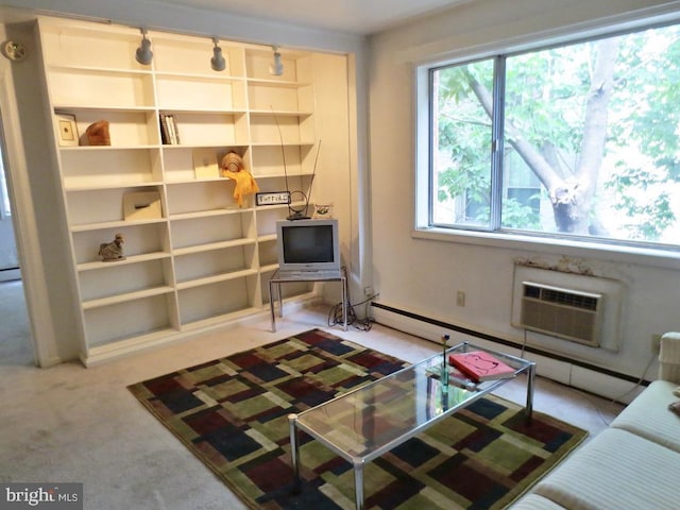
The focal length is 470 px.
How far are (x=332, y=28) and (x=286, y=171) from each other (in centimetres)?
138

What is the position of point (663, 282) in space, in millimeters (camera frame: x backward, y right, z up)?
(-2453, 1674, -140)

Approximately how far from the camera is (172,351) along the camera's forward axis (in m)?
3.58

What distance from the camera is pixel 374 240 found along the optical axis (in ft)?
13.3

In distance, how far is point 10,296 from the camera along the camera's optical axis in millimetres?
5062

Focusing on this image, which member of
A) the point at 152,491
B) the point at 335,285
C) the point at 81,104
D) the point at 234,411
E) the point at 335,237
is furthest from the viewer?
the point at 335,285

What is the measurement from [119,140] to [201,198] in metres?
0.77

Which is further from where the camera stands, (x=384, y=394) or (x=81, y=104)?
(x=81, y=104)

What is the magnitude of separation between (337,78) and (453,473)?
10.4 feet

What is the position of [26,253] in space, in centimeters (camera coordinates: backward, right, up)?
(-318, -210, 1)

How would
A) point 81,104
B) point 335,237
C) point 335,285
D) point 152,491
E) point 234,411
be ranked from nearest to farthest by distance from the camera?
point 152,491 < point 234,411 < point 81,104 < point 335,237 < point 335,285

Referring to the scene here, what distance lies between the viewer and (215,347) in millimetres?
3611

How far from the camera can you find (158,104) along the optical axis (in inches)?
140

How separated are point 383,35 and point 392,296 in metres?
2.06

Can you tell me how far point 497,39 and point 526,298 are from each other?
1597 millimetres

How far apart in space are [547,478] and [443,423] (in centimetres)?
97

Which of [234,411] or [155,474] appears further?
[234,411]

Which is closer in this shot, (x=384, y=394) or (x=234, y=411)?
(x=384, y=394)

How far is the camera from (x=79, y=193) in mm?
3369

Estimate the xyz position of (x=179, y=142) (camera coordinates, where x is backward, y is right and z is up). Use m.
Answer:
(-3.67, -1.25, 0.87)

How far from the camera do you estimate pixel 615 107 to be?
2.65 meters

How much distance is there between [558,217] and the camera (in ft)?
9.74

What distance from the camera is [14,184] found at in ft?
10.1
